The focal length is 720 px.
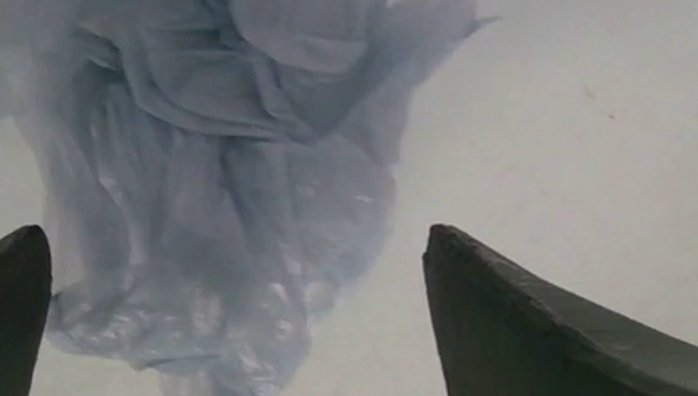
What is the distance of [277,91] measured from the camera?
7.05 inches

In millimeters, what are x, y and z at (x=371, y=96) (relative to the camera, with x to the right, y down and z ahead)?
(5, -26, 187)

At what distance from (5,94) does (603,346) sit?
147mm

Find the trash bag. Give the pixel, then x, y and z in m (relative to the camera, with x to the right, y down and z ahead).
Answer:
(200, 72), at (-0.037, -0.031, 0.175)

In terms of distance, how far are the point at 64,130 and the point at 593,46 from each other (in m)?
0.138

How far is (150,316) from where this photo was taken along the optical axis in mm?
185

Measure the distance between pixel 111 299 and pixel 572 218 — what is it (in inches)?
4.95

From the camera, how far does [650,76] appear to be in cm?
20.1

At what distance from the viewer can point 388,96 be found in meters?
0.188

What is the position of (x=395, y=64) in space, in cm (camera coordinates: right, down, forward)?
(1.1, -3.4, 18.7)

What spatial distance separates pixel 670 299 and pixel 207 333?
130 millimetres

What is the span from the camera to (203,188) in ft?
0.599

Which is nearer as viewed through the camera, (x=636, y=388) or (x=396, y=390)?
(x=636, y=388)

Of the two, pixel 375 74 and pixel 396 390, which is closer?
pixel 375 74

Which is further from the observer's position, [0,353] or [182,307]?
[182,307]

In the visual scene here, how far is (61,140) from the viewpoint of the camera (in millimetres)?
175

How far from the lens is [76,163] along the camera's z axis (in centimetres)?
17.7

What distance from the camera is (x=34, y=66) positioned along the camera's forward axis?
169 millimetres
